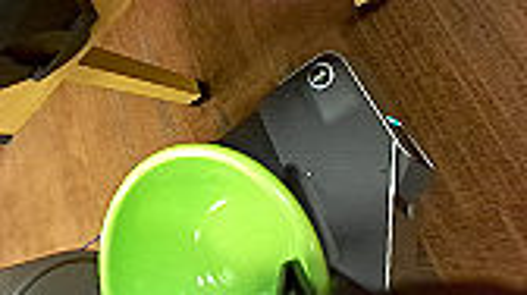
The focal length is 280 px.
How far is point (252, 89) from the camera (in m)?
1.008
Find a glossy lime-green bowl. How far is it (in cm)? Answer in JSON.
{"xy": [208, 224], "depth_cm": 17.1}
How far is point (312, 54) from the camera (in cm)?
88.2
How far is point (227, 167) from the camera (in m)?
0.149
